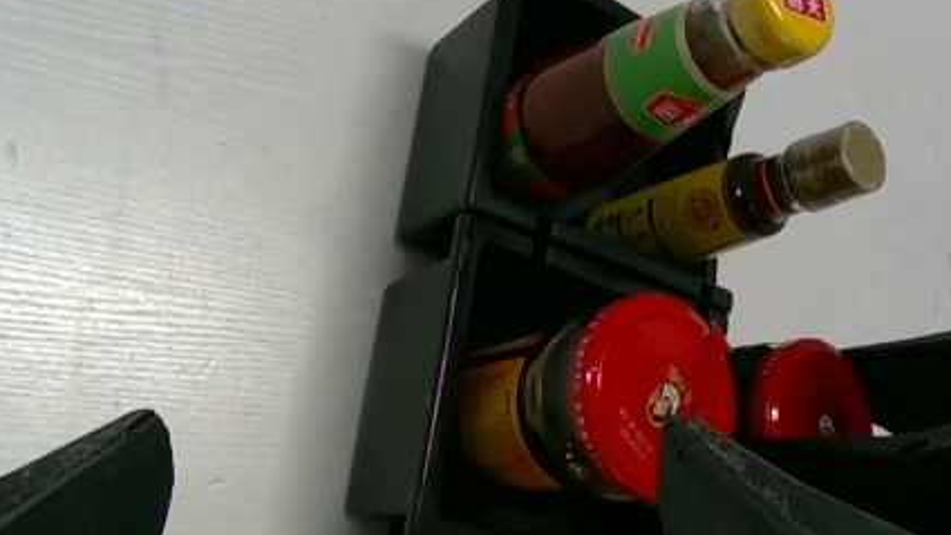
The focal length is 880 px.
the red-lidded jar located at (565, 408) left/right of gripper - Right.
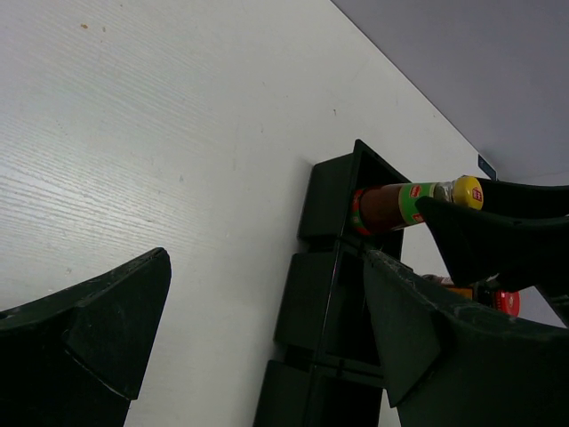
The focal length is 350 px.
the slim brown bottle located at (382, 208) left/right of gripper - Right.
